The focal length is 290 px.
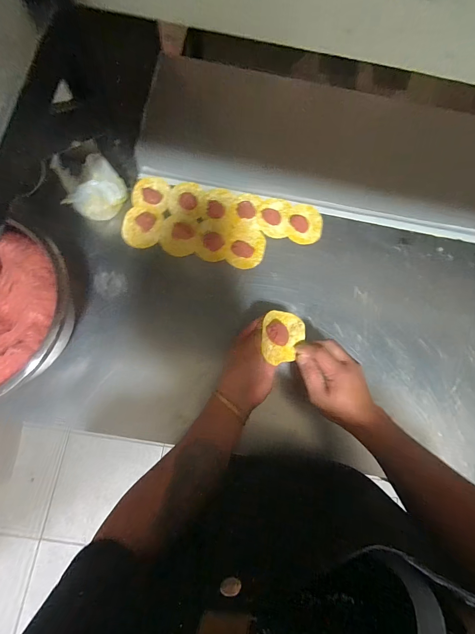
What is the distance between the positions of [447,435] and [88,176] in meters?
0.79

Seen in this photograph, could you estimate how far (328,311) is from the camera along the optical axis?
1.869 ft

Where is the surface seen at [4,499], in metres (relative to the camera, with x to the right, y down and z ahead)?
(-0.876, 0.683, 1.105)

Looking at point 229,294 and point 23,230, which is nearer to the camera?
point 23,230

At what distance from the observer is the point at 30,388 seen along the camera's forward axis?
1090 mm

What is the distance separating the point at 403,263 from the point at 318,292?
0.19 metres

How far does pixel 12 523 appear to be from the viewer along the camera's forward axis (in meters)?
1.12

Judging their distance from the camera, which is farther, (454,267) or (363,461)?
(454,267)

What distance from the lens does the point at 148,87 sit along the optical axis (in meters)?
0.64

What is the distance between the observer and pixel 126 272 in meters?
0.55

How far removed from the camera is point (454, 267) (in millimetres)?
595

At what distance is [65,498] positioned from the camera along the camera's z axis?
1.16 m

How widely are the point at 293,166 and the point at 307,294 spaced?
1.405ft

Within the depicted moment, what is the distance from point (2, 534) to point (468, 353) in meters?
1.62

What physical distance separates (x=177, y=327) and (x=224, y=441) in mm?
235

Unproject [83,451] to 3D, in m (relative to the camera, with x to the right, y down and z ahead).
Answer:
(-0.617, 0.540, 1.179)

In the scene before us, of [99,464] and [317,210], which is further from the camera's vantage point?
[99,464]

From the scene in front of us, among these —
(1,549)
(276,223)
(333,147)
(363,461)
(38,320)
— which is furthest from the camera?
(1,549)

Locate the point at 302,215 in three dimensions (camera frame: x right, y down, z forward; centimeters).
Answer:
(13.2, -20.6, 59.6)

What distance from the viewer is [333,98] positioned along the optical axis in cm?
70.0

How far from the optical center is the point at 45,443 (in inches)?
45.01

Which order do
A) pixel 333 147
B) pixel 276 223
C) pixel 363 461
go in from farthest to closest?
1. pixel 333 147
2. pixel 276 223
3. pixel 363 461

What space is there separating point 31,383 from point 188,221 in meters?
0.95
